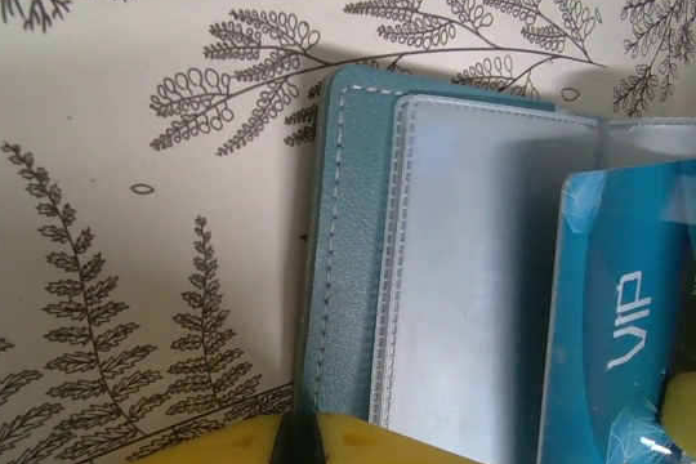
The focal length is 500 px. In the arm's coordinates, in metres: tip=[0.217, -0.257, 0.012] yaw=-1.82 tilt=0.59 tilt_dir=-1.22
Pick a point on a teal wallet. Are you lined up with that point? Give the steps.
Teal wallet: at (342, 263)
Spot straight below the gripper: (297, 434)
Offset right in the image ≈ 0.006 m
Offset up in the image ≈ 0.033 m
Image right, in the arm's axes = (cos(yaw), sin(yaw)) = (cos(-1.82), sin(-1.82)) = (-0.247, -0.969)
Image up, in the arm's axes = (-sin(yaw), cos(yaw)) = (0.969, -0.247)
Move = offset right * image right + offset up * image up = 0.006 * (-0.247, -0.969) + 0.033 * (0.969, -0.247) = (0.030, -0.014) m
Goal = tip + move = (0.217, -0.257) + (0.030, -0.014) = (0.247, -0.271) m
Length of the move = sqrt(0.030^2 + (-0.014)^2) = 0.033 m
Lined up (within 0.02 m)? 0.033 >= 0.02, so no
